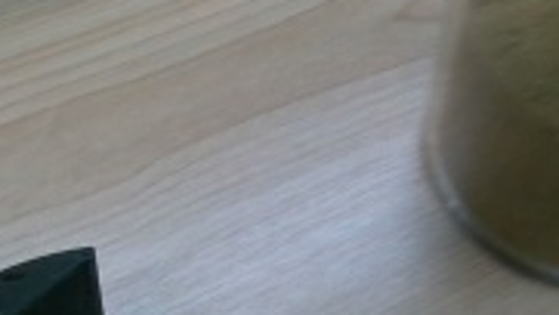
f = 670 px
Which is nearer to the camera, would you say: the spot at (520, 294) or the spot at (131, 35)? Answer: the spot at (520, 294)
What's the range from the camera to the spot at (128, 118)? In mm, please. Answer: approximately 95 mm
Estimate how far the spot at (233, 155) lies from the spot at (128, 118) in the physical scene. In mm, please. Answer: approximately 15 mm
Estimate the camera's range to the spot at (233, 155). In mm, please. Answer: approximately 91 mm
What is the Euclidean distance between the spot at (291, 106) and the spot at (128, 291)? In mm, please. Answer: approximately 33 mm
